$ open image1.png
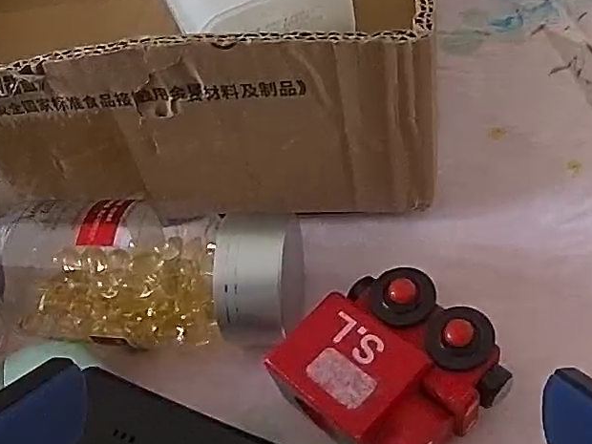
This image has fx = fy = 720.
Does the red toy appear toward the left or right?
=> right
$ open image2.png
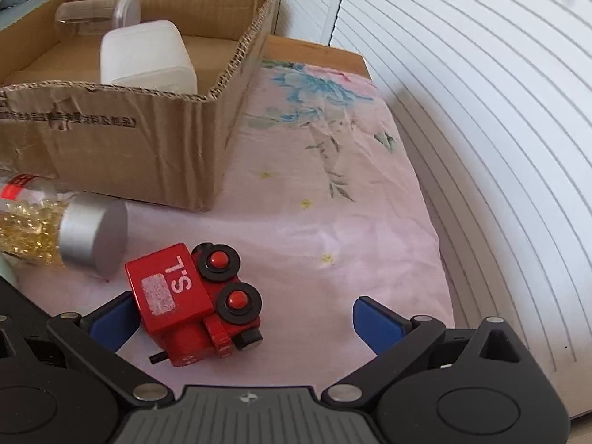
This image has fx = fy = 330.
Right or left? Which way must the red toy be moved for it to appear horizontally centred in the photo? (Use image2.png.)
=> right
